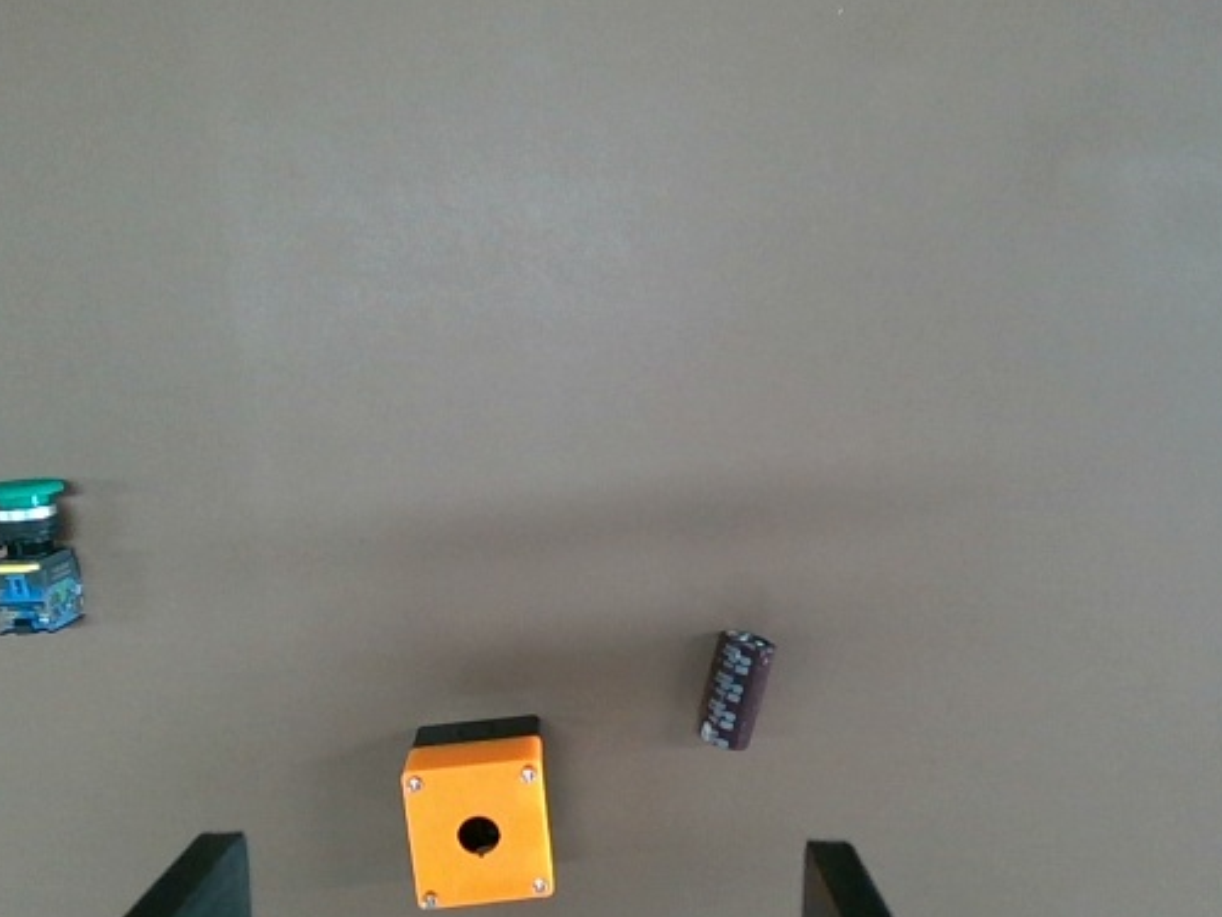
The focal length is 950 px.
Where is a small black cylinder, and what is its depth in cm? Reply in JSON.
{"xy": [741, 663], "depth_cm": 52.5}
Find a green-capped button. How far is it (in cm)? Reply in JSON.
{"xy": [8, 492], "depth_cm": 47.5}
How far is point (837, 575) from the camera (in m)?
0.541
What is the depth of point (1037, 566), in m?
0.548
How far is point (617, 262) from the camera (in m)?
0.503
